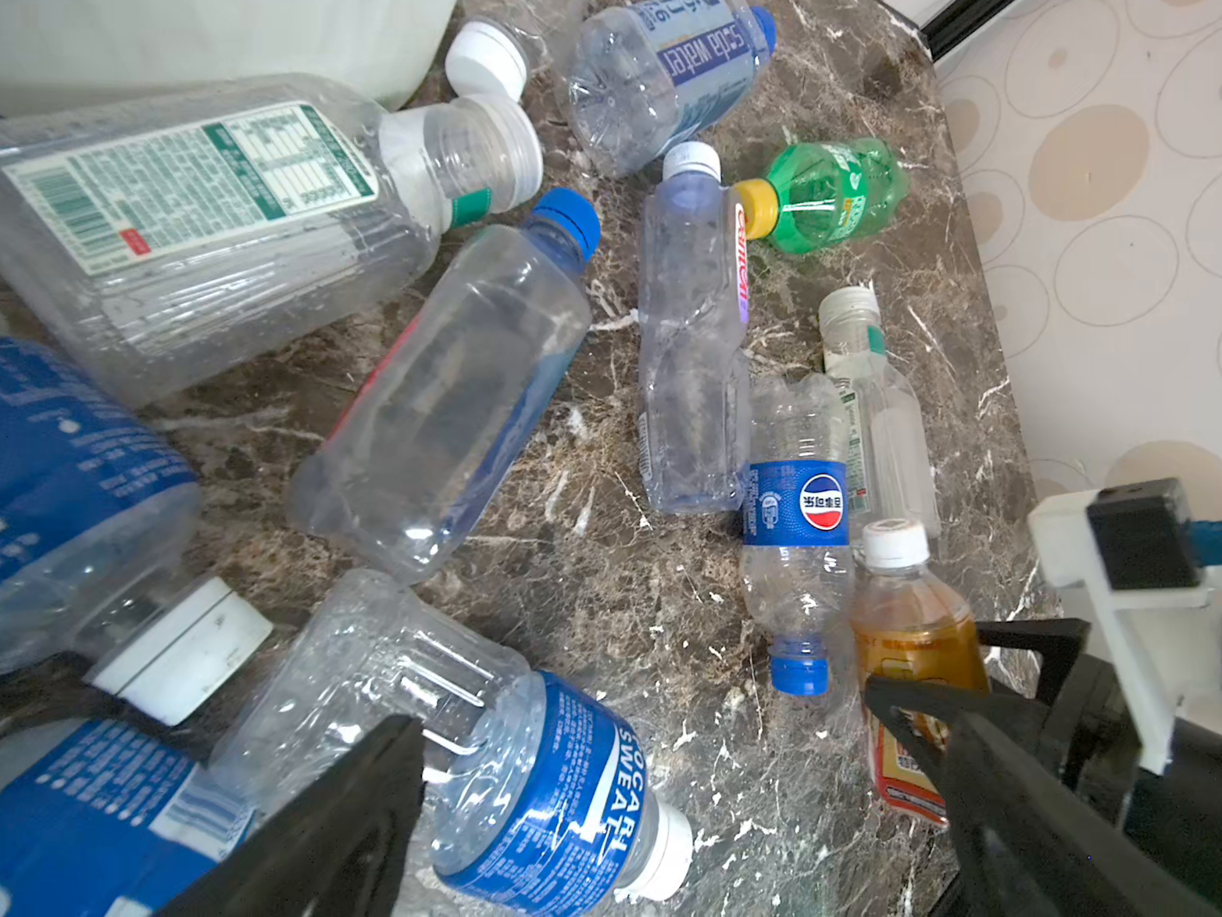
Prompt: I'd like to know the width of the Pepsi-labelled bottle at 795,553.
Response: 5.4 centimetres.

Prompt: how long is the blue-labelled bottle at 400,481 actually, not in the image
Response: 15.9 centimetres.

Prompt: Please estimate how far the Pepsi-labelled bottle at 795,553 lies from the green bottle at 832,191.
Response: 20.8 centimetres.

